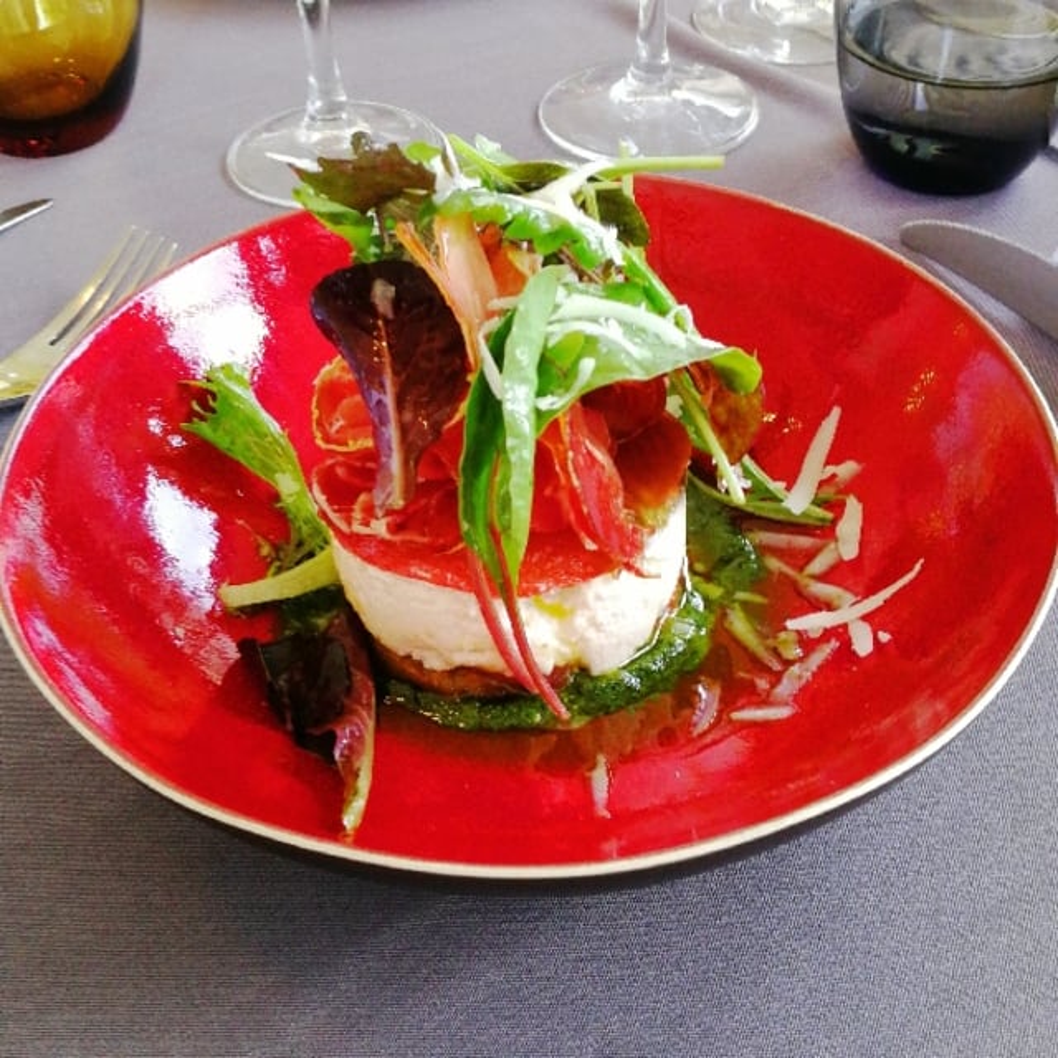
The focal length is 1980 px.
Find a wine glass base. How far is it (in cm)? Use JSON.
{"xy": [648, 113], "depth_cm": 67.4}
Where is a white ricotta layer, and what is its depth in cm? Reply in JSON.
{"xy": [546, 615], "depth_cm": 45.0}
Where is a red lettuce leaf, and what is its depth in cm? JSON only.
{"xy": [395, 361], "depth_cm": 41.8}
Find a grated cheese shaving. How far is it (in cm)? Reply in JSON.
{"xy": [852, 609], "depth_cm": 46.3}
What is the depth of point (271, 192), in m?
0.64
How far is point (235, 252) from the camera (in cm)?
52.3
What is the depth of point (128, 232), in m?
0.60
